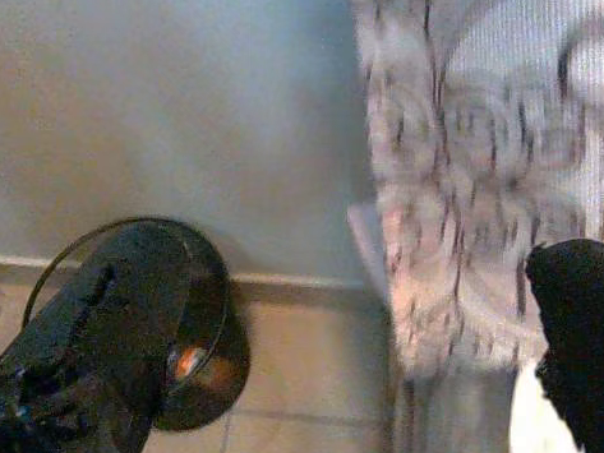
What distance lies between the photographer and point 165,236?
0.10 m

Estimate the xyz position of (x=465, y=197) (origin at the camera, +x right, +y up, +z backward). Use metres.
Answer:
(0.054, 0.010, -0.169)

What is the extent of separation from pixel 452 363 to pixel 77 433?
0.17 metres

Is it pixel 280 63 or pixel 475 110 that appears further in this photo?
pixel 280 63

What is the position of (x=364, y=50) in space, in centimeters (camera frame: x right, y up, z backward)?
(1.9, 5.4, -15.6)

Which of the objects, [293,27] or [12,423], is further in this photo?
[293,27]

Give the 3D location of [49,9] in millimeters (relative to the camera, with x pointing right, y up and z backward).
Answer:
(-207, 178, -423)

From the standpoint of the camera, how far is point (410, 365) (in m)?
0.22

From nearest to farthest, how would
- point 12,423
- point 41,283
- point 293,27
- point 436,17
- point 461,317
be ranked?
point 12,423 < point 436,17 < point 461,317 < point 293,27 < point 41,283

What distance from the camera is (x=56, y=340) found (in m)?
0.07

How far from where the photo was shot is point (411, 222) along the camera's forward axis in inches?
7.17

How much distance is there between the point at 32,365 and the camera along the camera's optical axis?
6.3 cm

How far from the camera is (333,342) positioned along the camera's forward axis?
2.867 ft

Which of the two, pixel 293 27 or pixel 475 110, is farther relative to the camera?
pixel 293 27

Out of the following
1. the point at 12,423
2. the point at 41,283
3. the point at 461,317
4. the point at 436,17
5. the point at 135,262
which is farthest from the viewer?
the point at 41,283

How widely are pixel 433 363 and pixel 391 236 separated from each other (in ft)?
0.20

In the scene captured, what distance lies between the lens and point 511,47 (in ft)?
0.46

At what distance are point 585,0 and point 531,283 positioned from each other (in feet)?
0.26

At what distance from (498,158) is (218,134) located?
410 mm

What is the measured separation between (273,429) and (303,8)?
0.67 meters

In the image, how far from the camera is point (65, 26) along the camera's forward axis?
0.44m

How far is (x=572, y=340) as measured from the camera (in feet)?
0.28

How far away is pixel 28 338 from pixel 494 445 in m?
0.26
